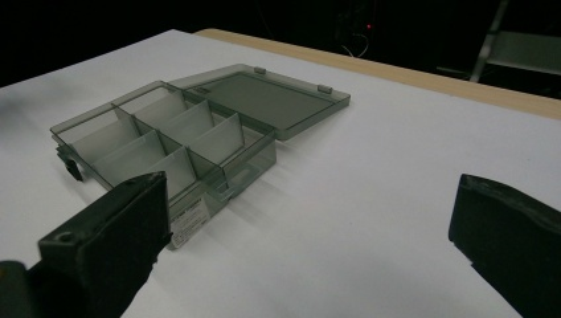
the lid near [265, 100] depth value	375 mm
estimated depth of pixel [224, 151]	288 mm
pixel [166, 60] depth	531 mm
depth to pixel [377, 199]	241 mm
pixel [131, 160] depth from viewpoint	267 mm
